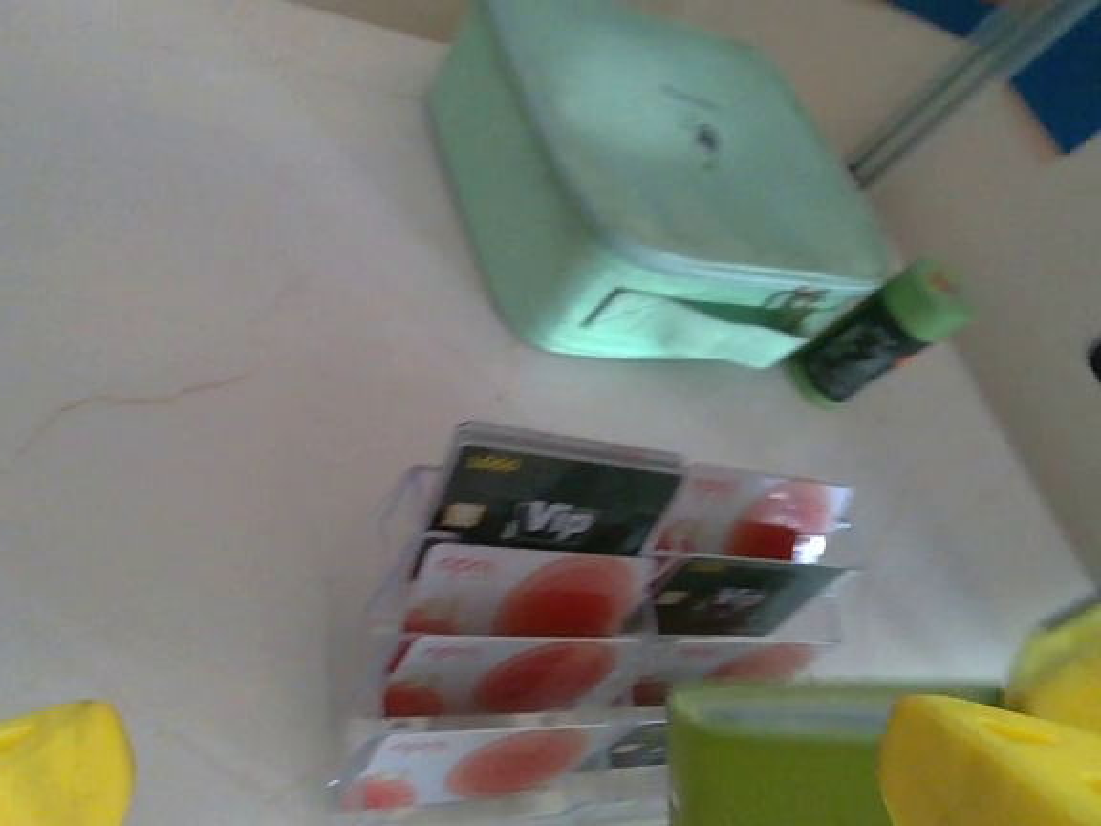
The depth of the green bottle at (x=916, y=310) is 0.458 m.
